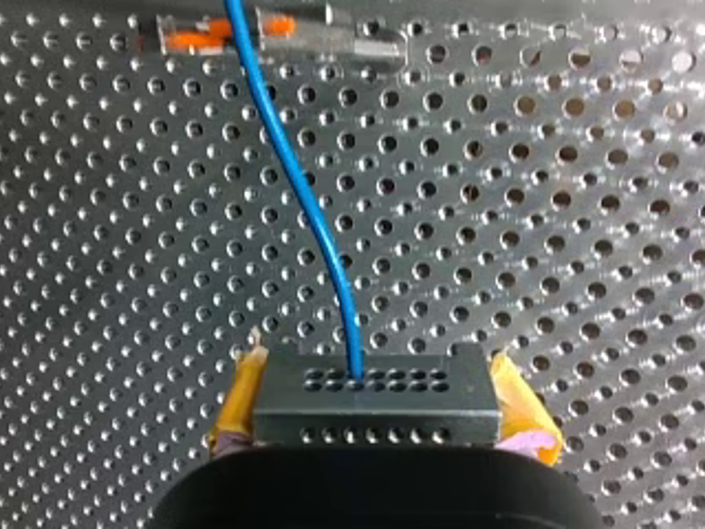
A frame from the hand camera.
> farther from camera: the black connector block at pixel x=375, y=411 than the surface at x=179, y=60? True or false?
False
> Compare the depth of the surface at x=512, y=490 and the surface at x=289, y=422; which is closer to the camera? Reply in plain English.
That would be the surface at x=512, y=490.
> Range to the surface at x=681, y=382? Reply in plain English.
0.301 m or so.
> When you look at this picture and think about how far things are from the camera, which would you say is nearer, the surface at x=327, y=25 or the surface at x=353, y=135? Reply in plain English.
Pretty sure it's the surface at x=327, y=25.
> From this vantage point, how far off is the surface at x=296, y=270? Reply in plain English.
Around 0.340 m.
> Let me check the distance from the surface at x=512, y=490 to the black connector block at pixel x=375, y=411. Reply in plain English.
I get 0.032 m.
